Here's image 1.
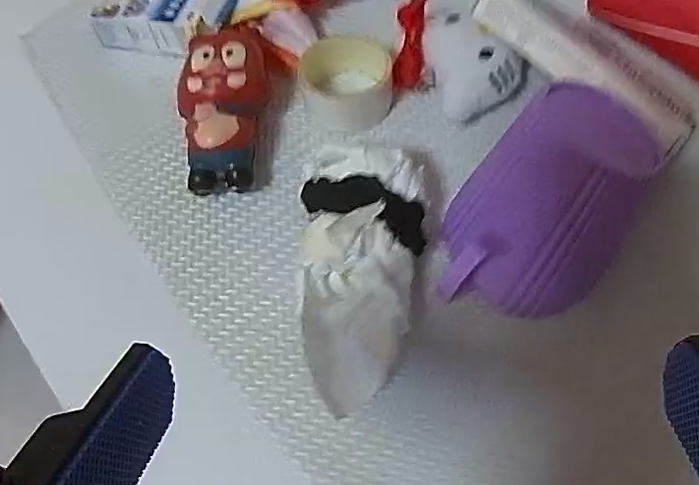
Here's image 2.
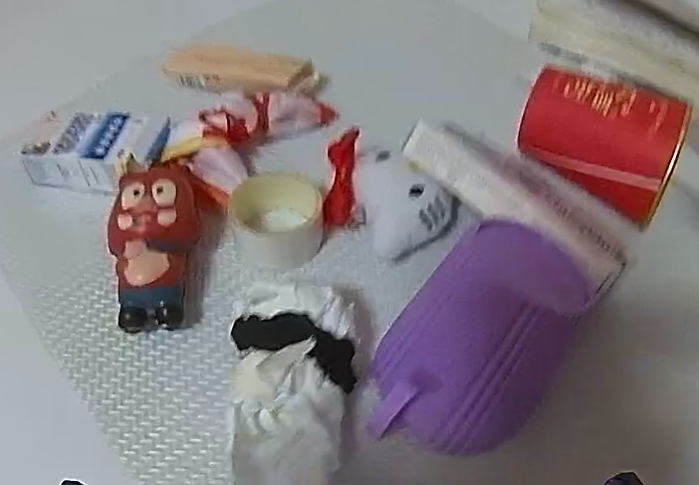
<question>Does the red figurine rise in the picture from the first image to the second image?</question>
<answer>no</answer>
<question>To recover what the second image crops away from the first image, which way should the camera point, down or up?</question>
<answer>down</answer>
